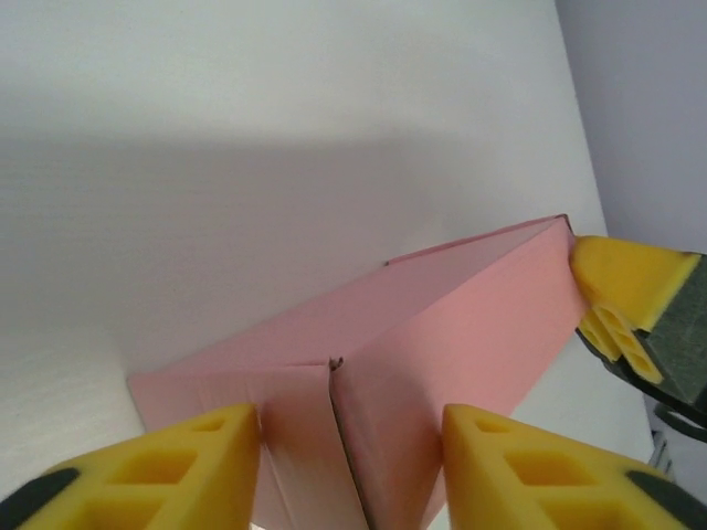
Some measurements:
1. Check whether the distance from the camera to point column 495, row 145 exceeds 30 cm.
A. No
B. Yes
B
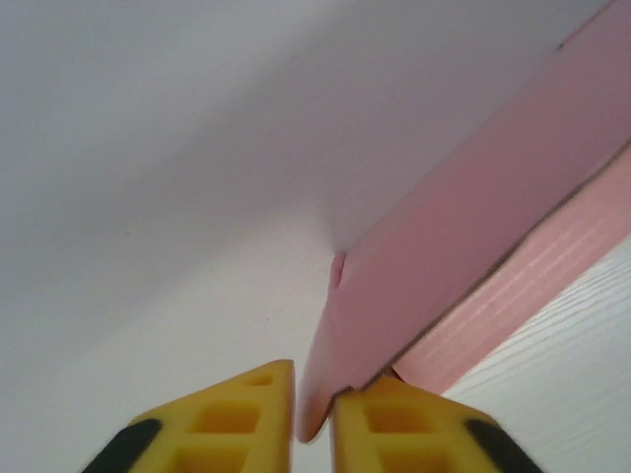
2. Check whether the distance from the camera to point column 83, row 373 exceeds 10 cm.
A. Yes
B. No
A
